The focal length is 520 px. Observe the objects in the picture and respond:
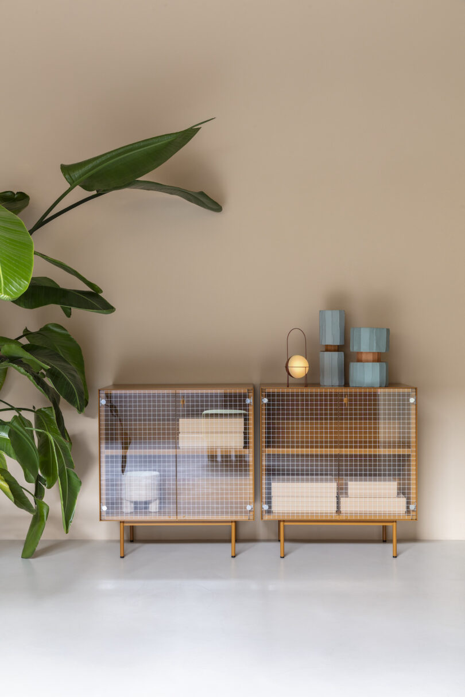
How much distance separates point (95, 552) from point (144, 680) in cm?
122

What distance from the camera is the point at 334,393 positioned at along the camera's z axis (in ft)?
8.91

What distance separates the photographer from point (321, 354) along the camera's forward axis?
2.84 metres

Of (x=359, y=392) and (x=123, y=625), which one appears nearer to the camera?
(x=123, y=625)

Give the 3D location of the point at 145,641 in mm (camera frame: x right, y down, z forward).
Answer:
(-324, 1093, 1937)

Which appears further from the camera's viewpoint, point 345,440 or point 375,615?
point 345,440

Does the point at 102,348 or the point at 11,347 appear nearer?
the point at 11,347

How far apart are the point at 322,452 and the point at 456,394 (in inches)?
36.8

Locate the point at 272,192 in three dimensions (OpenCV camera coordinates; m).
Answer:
(0.24, -0.91, 3.03)

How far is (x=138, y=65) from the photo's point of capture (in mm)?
3027

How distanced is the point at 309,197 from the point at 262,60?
0.83 meters

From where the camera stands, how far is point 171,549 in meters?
2.88

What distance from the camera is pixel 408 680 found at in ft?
5.60

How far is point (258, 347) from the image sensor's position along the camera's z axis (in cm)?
305

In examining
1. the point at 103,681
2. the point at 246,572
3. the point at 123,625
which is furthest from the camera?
the point at 246,572

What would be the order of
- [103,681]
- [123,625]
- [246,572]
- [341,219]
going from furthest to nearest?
[341,219]
[246,572]
[123,625]
[103,681]

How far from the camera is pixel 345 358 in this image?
3.04 metres

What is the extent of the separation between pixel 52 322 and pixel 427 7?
283cm

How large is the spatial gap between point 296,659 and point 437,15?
3341mm

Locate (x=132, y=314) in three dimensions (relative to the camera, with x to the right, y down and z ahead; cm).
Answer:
(-59, -20, 307)

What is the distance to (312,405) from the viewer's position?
272 cm

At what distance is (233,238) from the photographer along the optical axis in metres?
3.04

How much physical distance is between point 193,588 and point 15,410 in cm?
132
